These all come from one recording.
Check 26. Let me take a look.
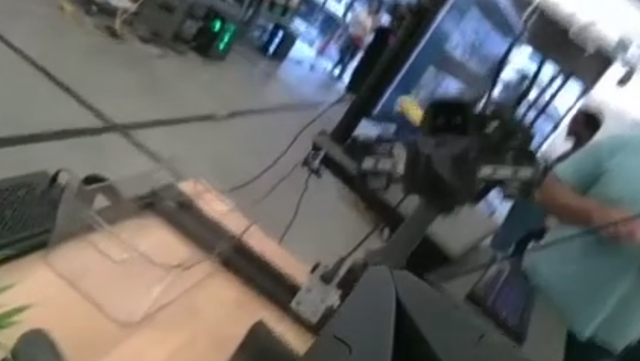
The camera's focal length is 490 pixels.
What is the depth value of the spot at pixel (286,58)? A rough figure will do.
485 cm
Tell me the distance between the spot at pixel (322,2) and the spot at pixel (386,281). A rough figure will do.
482 cm
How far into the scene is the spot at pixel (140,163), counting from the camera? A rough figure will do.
263 cm
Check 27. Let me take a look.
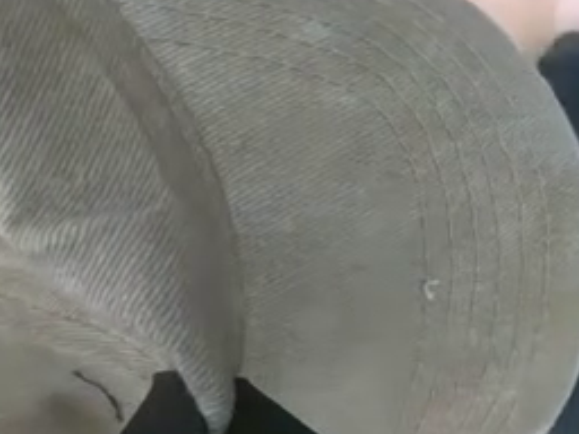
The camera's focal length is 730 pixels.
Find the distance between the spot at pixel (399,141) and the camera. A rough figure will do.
13 cm
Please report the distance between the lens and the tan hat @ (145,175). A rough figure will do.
11 cm
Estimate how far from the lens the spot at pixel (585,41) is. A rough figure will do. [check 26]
360 cm
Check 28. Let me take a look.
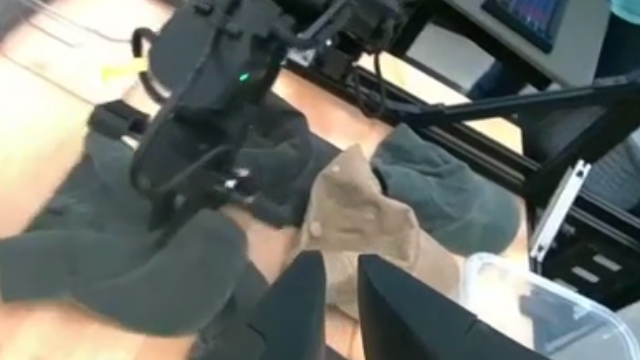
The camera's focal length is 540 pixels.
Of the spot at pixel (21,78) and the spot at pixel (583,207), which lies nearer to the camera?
the spot at pixel (21,78)
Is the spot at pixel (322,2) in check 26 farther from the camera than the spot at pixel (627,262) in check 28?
yes
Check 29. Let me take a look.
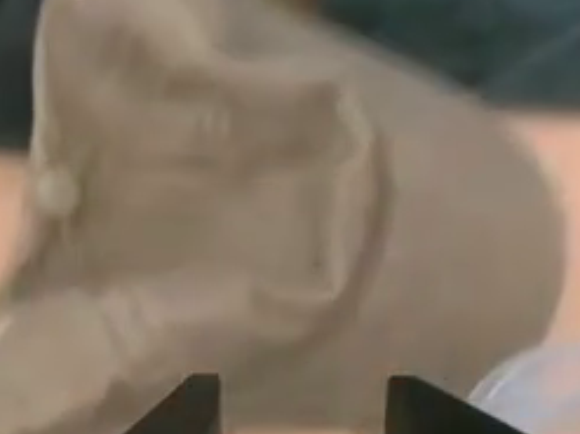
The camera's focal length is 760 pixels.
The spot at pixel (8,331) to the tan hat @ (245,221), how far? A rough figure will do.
8 cm
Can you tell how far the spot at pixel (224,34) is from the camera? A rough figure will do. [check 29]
23 cm
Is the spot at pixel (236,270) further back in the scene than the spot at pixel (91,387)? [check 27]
no
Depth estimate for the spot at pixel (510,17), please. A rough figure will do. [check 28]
103 cm
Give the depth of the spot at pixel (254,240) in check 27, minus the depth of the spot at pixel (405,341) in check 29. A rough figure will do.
-12 cm
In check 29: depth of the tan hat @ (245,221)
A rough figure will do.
24 cm
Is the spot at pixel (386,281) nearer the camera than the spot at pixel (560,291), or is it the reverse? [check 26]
the spot at pixel (386,281)
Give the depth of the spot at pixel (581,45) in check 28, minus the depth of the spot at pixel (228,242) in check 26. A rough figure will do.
29 cm
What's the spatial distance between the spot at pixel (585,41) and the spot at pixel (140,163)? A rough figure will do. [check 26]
322 cm
